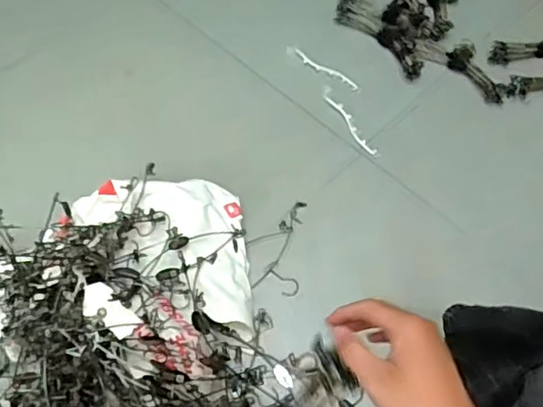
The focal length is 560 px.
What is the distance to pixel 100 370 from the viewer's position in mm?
802

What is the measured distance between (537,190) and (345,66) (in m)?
0.532

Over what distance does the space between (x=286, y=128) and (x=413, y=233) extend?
374 mm

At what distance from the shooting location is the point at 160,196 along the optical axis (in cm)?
104.1

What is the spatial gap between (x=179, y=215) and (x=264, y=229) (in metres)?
0.174

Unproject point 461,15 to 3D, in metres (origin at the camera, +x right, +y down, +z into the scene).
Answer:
(0.508, -0.503, 1.466)

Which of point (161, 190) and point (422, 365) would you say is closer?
point (422, 365)

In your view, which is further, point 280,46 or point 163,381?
point 280,46

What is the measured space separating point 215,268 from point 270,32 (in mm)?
696

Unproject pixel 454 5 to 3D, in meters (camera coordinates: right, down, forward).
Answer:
(0.492, -0.532, 1.468)

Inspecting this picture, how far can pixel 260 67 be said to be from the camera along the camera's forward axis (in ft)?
4.473

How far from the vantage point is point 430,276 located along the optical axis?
3.684 feet

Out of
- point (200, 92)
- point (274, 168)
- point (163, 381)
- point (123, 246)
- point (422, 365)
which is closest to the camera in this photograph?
point (422, 365)

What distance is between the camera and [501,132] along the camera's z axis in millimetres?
1281

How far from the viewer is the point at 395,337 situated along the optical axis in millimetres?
443

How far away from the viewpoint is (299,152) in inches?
47.90

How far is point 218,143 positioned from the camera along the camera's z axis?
3.992 feet

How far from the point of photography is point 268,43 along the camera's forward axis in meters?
1.402

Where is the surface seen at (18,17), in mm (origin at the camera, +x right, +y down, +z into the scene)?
(-793, -583, 1780)

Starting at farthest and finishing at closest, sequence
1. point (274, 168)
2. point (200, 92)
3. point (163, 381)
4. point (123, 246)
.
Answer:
point (200, 92) > point (274, 168) > point (123, 246) > point (163, 381)

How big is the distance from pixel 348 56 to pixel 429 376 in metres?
1.062

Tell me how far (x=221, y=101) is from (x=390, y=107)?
0.396 metres

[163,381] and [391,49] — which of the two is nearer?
[163,381]
